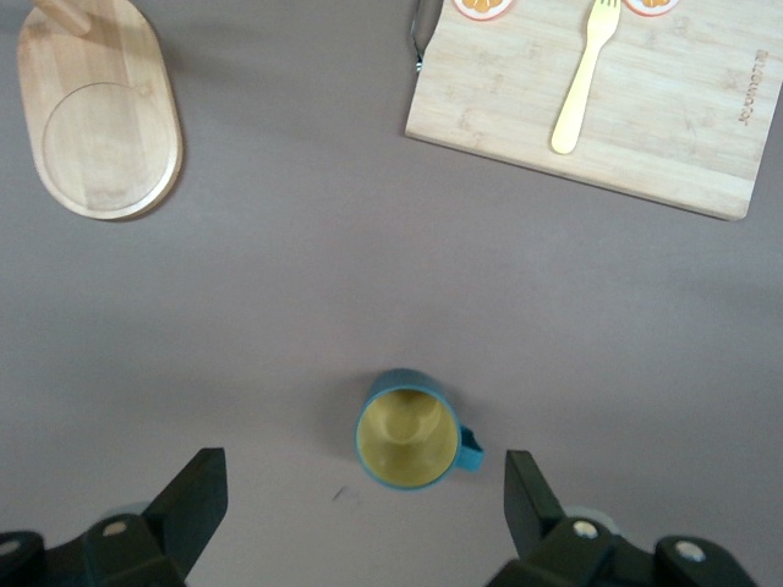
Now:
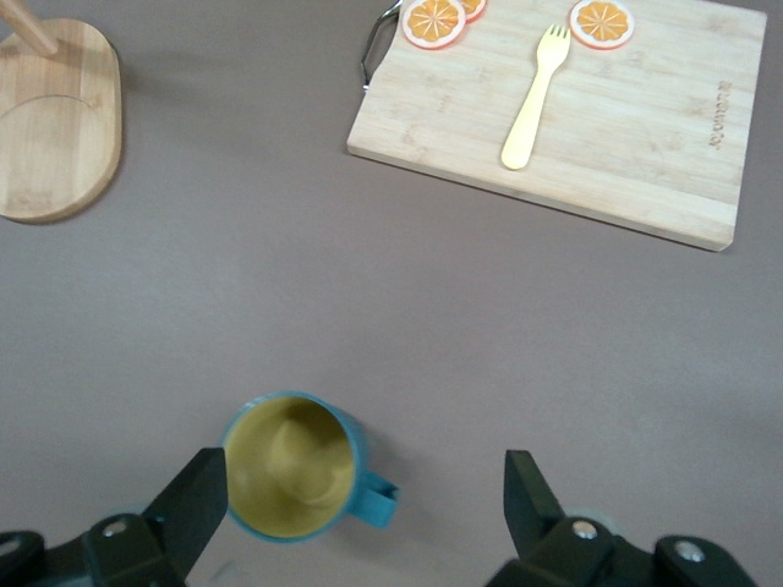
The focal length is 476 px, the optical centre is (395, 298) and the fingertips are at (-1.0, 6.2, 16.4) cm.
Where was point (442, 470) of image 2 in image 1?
[503, 411]
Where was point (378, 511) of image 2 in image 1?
[473, 462]
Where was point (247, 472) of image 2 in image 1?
[365, 437]
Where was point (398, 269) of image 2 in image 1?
[459, 249]
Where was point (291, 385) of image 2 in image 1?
[376, 355]
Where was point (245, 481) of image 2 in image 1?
[365, 443]
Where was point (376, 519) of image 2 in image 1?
[472, 466]
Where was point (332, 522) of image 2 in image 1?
[443, 474]
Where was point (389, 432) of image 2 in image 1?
[459, 385]
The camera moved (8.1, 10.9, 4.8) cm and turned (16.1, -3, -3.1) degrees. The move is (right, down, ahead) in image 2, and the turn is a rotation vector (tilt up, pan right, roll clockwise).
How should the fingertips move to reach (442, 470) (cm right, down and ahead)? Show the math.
In image 1: (503, 411)
Lens distortion: small
With the camera's turn undone = (503, 411) rotated by (-16.1, 3, 3.1) degrees = (533, 577)
Shift in y = 577 − 470 = 107 px
Pixels from centre = 577 − 298 = 279 px
Depth = (focal length × move down − pixels from centre × move ahead) / shift = (476 × 10.9 − 279 × 4.8) / 107 = (5188.4 − 1339.2) / 107 = 3849.2 / 107 = 36.0 cm
Right of the camera = (x − centre x) × depth / focal length = (442 − 395) × 36.0 / 476 = 3.6 cm
Down from the camera = (y − centre y) × depth / focal length = (470 − 298) × 36.0 / 476 = 13.0 cm
From the fingertips = (right, down, depth) − fingertips = (3.6, 13.0, 36.0) − (-1.0, 6.2, 16.4) = (4.6, 6.8, 19.6) cm
If I closed now, would that point be between the fingertips? no
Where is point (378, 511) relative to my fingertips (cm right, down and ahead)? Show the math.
In image 1: (473, 462)
Lens distortion: small
With the camera's turn undone = (473, 462) rotated by (-16.1, 3, 3.1) degrees = (499, 641)
Shift in y = 641 − 511 = 130 px
Pixels from centre = 641 − 298 = 343 px
Depth = (focal length × move down − pixels from centre × move ahead) / shift = (476 × 10.9 − 343 × 4.8) / 130 = (5188.4 − 1646.4) / 130 = 3542 / 130 = 27.2 cm
Right of the camera = (x − centre x) × depth / focal length = (378 − 395) × 27.2 / 476 = -1.0 cm
Down from the camera = (y − centre y) × depth / focal length = (511 − 298) × 27.2 / 476 = 12.2 cm
From the fingertips = (right, down, depth) − fingertips = (-1.0, 12.2, 27.2) − (-1.0, 6.2, 16.4) = (0.0, 6.0, 10.8) cm
If I closed now, would that point be between the fingertips? no
